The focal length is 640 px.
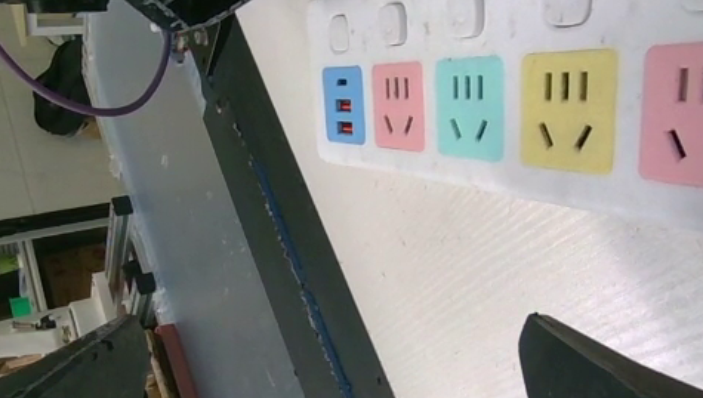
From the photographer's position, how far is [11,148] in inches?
109.60

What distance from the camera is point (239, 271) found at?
54.6 cm

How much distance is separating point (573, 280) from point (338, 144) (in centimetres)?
12.4

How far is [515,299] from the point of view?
256 mm

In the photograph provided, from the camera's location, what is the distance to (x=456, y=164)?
0.755 ft

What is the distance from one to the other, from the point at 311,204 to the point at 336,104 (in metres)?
0.119

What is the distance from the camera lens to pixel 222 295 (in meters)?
0.598

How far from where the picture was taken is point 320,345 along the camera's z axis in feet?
1.395

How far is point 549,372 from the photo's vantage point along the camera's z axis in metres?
0.129

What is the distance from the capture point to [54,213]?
9.090ft

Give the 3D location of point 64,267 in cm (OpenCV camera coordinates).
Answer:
(-127.9, 30.5, 280.1)

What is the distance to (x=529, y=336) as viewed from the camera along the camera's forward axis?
0.475 ft

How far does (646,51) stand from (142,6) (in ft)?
0.527

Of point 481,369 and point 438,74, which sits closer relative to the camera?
point 438,74

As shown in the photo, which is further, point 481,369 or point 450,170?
point 481,369

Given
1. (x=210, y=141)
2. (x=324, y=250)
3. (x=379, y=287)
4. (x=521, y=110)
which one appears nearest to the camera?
(x=521, y=110)

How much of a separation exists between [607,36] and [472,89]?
53 mm

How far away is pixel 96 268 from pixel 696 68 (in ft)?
9.793

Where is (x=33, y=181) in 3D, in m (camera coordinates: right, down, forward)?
(-1.395, -0.075, 2.781)

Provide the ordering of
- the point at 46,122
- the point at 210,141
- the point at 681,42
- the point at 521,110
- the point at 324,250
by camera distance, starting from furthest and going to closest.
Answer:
the point at 46,122, the point at 210,141, the point at 324,250, the point at 521,110, the point at 681,42

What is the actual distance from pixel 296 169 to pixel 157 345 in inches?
18.02

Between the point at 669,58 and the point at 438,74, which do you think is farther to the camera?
the point at 438,74

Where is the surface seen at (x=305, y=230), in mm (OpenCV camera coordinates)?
(-30, 21, 415)
